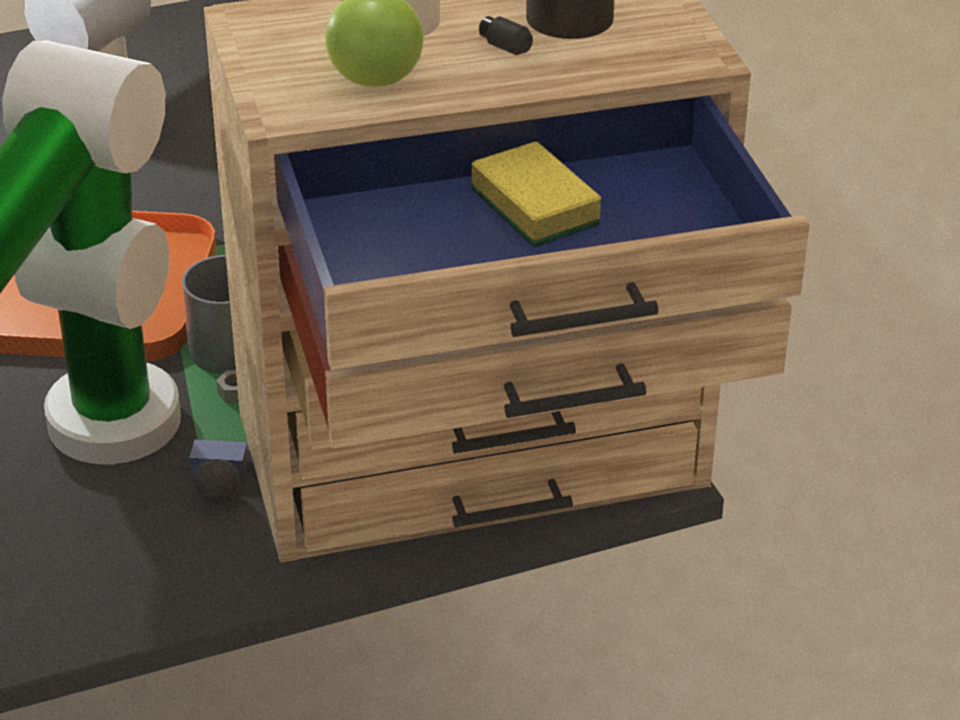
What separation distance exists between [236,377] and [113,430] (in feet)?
0.512

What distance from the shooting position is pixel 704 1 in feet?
13.375

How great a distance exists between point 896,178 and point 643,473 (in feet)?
5.858

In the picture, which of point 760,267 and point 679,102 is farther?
point 679,102

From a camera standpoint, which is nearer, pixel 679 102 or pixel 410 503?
pixel 679 102

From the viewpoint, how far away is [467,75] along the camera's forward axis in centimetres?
169.9

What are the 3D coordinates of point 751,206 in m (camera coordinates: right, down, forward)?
(0.218, -0.124, 1.653)

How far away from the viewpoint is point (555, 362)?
5.248 feet

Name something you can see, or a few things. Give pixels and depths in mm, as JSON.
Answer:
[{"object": "block", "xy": [219, 451], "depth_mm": 1990}]

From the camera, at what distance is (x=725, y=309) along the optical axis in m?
1.623

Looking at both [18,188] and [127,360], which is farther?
[127,360]

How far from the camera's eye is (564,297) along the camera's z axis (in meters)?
1.545

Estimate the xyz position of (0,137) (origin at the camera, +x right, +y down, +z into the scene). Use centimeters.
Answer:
(-57.9, -26.8, 247.9)

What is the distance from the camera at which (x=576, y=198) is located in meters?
1.657

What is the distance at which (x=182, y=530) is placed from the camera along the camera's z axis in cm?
193.4

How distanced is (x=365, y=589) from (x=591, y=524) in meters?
0.228

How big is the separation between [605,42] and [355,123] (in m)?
0.244

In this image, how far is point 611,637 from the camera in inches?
106.42
